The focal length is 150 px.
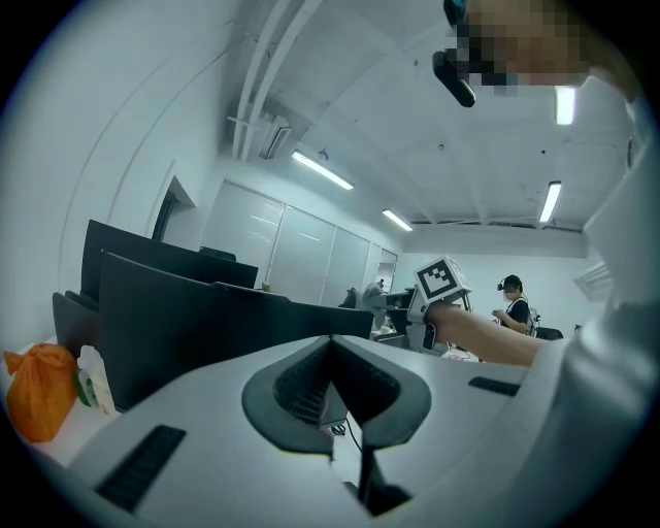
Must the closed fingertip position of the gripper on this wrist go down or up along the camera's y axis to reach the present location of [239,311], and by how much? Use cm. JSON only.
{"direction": "down", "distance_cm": 2.5}

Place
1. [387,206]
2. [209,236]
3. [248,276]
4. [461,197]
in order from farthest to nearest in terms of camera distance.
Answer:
[387,206] → [461,197] → [209,236] → [248,276]

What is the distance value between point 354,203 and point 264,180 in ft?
7.094

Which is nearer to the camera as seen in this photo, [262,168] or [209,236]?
[209,236]

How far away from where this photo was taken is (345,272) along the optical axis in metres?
3.649

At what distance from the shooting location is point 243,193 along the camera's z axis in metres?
2.367

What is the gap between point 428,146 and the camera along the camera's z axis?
2.009 m

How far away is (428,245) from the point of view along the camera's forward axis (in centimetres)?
438.0

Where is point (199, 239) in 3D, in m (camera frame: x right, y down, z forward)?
(-2.007, -0.328, 1.992)

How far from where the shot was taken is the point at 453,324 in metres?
0.203

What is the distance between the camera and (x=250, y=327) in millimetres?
220

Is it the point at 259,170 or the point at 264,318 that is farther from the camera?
the point at 259,170

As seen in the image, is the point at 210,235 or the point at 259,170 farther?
the point at 259,170

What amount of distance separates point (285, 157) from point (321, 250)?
2.045m

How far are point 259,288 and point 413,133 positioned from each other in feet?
11.903

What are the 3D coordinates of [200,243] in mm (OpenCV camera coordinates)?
(-2016, -268, 2027)

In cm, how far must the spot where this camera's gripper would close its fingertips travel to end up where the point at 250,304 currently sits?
17.4

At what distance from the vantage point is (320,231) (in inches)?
127.18

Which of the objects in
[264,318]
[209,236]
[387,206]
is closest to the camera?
[264,318]

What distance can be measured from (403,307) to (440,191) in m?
4.061

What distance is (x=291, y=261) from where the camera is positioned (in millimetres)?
2906

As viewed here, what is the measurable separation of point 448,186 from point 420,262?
95.14 inches

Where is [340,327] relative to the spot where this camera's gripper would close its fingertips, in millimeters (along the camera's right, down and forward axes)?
(14, 80, 189)

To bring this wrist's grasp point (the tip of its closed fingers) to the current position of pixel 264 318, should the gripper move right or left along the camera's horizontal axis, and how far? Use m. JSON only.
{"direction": "left", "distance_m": 0.113}

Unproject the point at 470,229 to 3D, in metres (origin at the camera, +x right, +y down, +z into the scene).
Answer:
(3.979, -0.892, 3.480)

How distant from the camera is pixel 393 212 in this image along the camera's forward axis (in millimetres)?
3267

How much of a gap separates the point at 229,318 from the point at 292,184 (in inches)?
123.49
